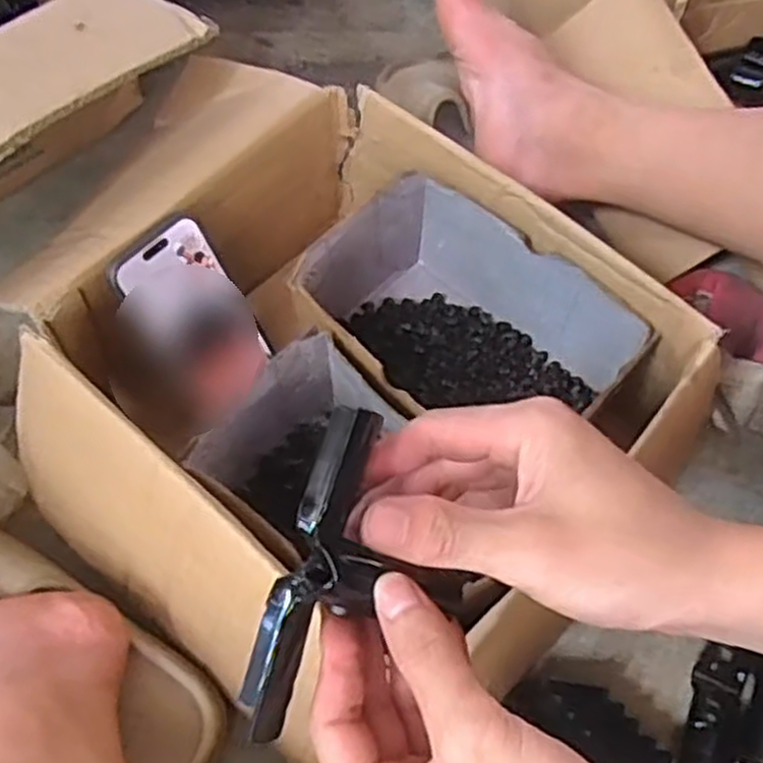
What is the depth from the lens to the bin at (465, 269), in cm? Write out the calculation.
Edges: (337, 225), (629, 372)
Physical size parallel to the image plane ≈ 23.3 cm
Size in pixels = √((629 - 337)² + (372 - 225)²) = 327 px
Focal length ≈ 800 px
Depth = focal length × physical size / size in pixels = 800 × 23.3 / 327 = 57.0 cm
